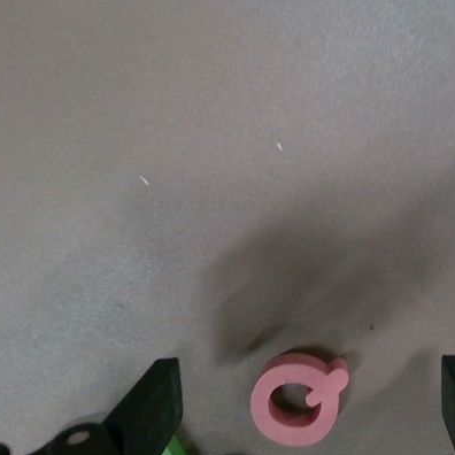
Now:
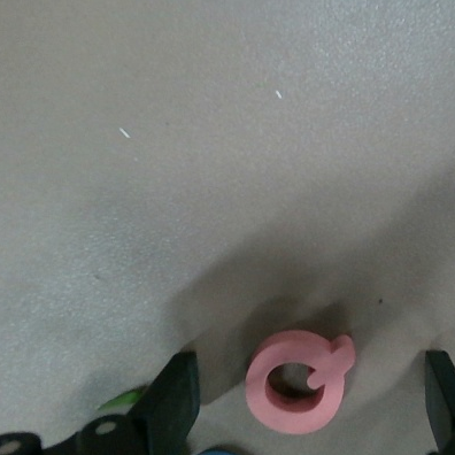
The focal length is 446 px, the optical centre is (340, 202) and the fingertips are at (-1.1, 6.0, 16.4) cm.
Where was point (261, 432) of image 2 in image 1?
[265, 444]
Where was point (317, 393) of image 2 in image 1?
[315, 410]
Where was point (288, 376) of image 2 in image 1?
[289, 394]
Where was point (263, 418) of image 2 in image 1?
[267, 432]
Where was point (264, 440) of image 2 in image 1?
[268, 451]
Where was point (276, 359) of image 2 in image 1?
[278, 379]
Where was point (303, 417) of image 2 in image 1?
[303, 431]
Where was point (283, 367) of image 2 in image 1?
[284, 387]
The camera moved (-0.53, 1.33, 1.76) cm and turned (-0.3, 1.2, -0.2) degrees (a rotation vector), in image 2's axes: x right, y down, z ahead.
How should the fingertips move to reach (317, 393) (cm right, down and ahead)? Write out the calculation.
Same point in image 1: (315, 410)
Lens distortion: small, but the point shifts too little to triangulate reliably
Estimated depth ~ 15.1 cm
Right of the camera = (x - centre x) * depth / focal length = (317 - 340) * 15.1 / 446 = -0.8 cm
Down from the camera = (y - centre y) * depth / focal length = (393 - 202) * 15.1 / 446 = 6.5 cm
From the fingertips = (right, down, depth) - fingertips = (-0.8, 6.5, 15.1) - (-1.1, 6.0, 16.4) = (0.3, 0.5, -1.3) cm
Would closing now pinch that exact spot? yes
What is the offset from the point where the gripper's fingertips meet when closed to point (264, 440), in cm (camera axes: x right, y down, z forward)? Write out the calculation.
Same point in image 1: (268, 451)
Lens distortion: small
Corrected for the turn = (268, 451) rotated by (0.3, -1.2, 0.2) degrees = (258, 449)
Shift in y = 449 - 440 = 9 px, too small to triangulate
Estimated depth ~ 15.4 cm
Right of the camera = (x - centre x) * depth / focal length = (264 - 340) * 15.4 / 446 = -2.6 cm
Down from the camera = (y - centre y) * depth / focal length = (440 - 202) * 15.4 / 446 = 8.2 cm
From the fingertips = (right, down, depth) - fingertips = (-2.6, 8.2, 15.4) - (-1.1, 6.0, 16.4) = (-1.5, 2.2, -1.0) cm
Would closing now pinch that exact spot? no
